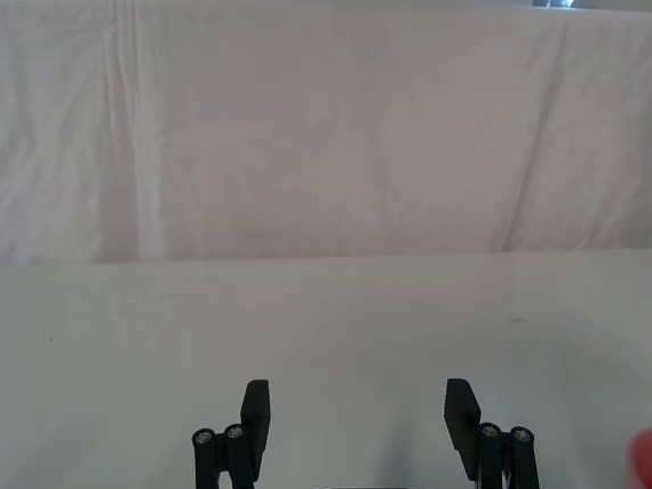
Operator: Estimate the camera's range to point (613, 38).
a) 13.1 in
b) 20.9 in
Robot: b) 20.9 in
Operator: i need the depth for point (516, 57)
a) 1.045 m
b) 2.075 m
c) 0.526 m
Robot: c) 0.526 m
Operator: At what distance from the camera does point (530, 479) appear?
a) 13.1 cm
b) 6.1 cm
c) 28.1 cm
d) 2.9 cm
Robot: a) 13.1 cm
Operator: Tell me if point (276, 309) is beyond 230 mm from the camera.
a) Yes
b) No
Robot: a) Yes
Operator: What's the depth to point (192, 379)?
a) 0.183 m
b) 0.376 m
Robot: b) 0.376 m
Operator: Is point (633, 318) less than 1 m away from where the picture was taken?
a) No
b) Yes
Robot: b) Yes
